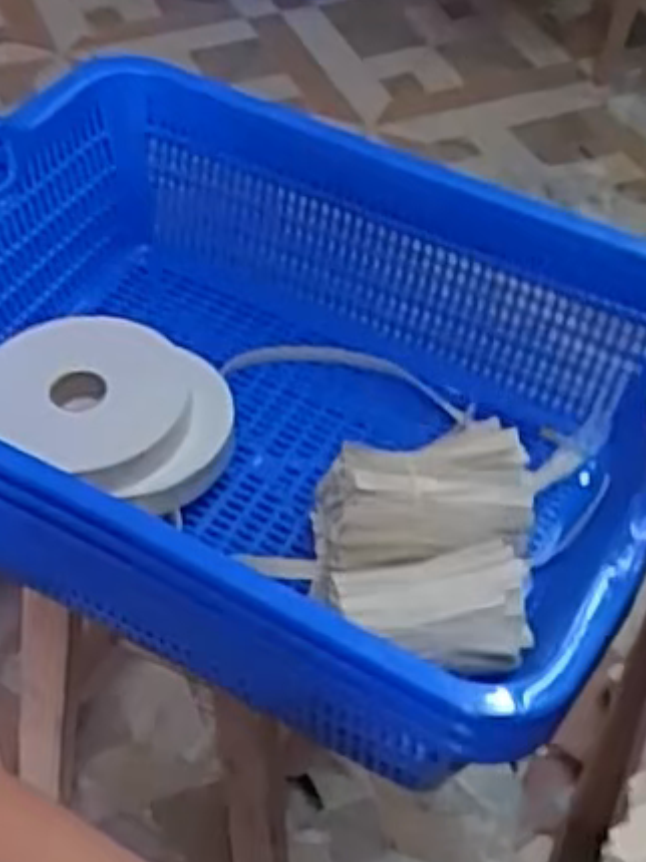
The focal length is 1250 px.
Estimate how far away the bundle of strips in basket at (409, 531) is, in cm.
80.0
